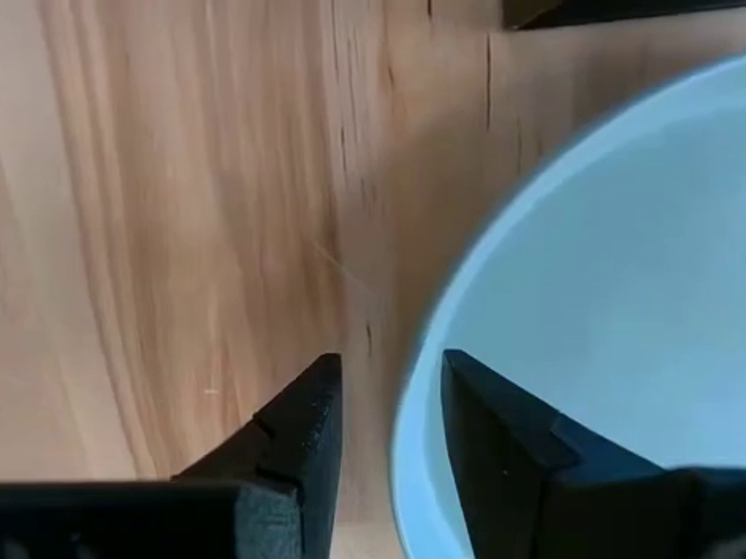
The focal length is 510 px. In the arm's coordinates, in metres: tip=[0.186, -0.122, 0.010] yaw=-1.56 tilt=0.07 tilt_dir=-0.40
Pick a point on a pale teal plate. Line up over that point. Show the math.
Pale teal plate: pixel (651, 301)
Where the gripper would land: (384, 332)
Error right in the image ≈ 0.065 m
Error up in the image ≈ 0.010 m
Image right, in the arm's axes = (cos(yaw), sin(yaw)) = (cos(-1.56), sin(-1.56)) = (0.011, -1.000)
Image up, in the arm's axes = (-sin(yaw), cos(yaw)) = (1.000, 0.011)
Move = error right × image right + error up × image up = 0.065 × (0.011, -1.000) + 0.010 × (1.000, 0.011) = (0.011, -0.065) m
New position = tip + move = (0.186, -0.122) + (0.011, -0.065) = (0.197, -0.187) m
Length of the move = √(0.011² + (-0.065)²) = 0.066 m
Lined up to begin with (within 0.02 m)? 0.066 ≥ 0.02, so no
